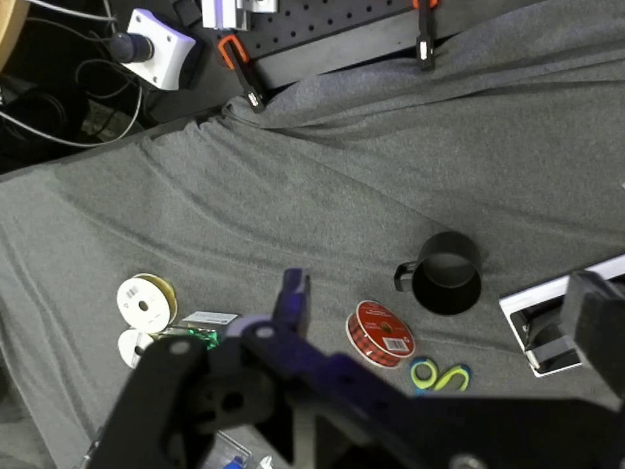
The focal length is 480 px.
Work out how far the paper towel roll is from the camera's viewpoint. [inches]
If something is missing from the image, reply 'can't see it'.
can't see it
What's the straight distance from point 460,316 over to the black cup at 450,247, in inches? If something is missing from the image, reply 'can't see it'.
about 5.8 inches
